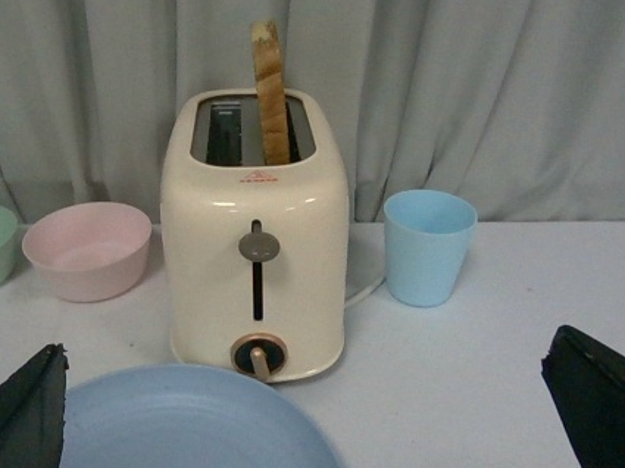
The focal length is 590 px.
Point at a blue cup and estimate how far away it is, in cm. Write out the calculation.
Position in the image: (425, 264)
Edge pixels: (430, 190), (430, 305)
Apparent span = 305 − 190 = 115 px
True span ≈ 10.1 cm
Distance = focal length × true span / apparent span = 590 × 10.1 / 115 = 51.8 cm
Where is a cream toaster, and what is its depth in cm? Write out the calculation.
Position in the image: (255, 231)
Edge pixels: (162, 234), (347, 234)
Apparent span = 347 − 162 = 185 px
True span ≈ 12.1 cm
Distance = focal length × true span / apparent span = 590 × 12.1 / 185 = 38.6 cm
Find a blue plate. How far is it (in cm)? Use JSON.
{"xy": [190, 462], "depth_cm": 37.4}
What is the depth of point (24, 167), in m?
0.591
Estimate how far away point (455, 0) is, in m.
0.473
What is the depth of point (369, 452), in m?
0.386
